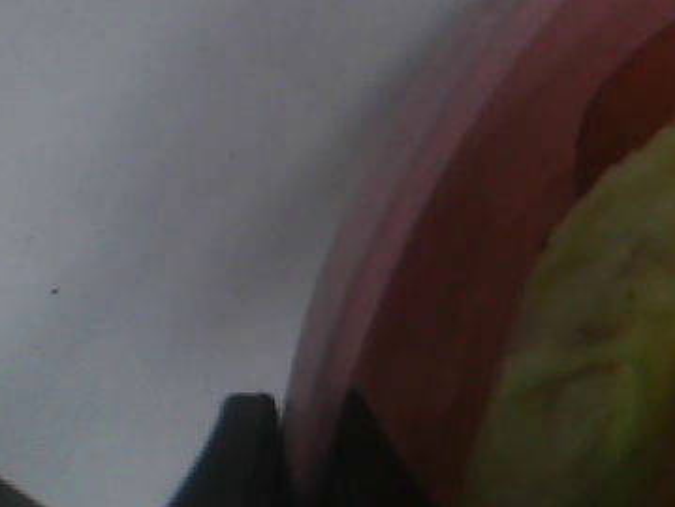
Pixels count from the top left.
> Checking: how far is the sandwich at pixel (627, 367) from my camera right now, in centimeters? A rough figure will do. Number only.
12
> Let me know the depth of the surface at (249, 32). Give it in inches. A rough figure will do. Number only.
9
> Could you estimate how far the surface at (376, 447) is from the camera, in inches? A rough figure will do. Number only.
4
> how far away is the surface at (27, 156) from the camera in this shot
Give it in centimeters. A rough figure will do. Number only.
22
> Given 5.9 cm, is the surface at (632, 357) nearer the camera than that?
Nope
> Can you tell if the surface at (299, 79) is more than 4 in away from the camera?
Yep
